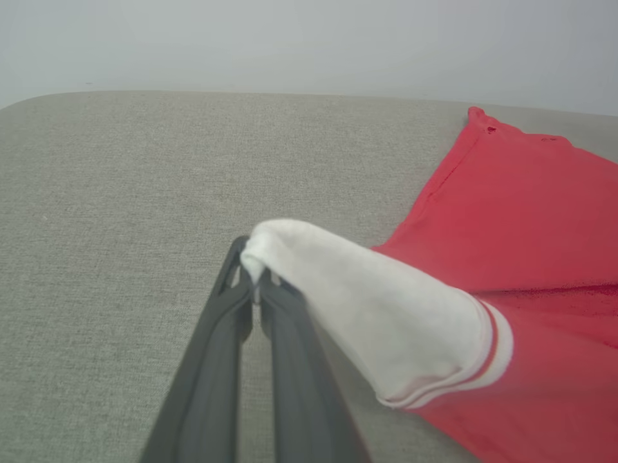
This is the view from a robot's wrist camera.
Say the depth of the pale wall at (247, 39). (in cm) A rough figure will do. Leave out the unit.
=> 52
